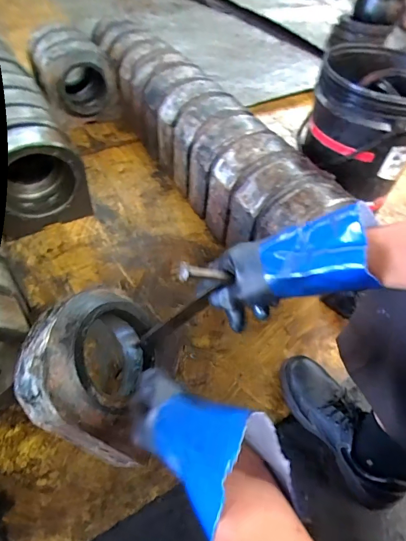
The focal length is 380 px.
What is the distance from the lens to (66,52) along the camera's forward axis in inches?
45.16

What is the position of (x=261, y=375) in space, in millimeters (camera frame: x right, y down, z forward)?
(117, 210, 751)

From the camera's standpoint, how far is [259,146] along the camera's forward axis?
86.5cm

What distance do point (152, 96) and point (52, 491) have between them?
3.256 ft

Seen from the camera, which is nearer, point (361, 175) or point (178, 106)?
point (361, 175)

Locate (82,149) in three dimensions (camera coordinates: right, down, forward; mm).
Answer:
(-403, -407, 1263)

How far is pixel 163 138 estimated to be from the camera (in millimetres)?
1097

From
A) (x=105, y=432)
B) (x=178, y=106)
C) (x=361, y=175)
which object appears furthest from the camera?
(x=178, y=106)

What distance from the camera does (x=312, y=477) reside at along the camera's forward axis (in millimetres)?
621

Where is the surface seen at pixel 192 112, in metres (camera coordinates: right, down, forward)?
(-0.027, -0.413, 0.987)

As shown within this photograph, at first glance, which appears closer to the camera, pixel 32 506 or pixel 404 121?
pixel 32 506

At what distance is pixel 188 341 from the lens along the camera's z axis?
783 mm

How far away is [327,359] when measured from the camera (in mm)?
785

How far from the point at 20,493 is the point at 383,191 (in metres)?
1.03

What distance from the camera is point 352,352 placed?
59.7 cm

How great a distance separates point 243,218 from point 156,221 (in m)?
0.29

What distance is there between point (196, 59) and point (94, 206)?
1480 mm

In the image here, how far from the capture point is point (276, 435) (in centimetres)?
29.1

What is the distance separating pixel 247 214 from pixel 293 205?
0.373ft

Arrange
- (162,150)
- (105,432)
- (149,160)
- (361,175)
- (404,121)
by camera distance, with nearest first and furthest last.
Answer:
1. (105,432)
2. (404,121)
3. (361,175)
4. (162,150)
5. (149,160)

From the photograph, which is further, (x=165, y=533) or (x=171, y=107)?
(x=171, y=107)

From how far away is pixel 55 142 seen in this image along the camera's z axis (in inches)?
33.99

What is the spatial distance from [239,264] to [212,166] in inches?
21.63
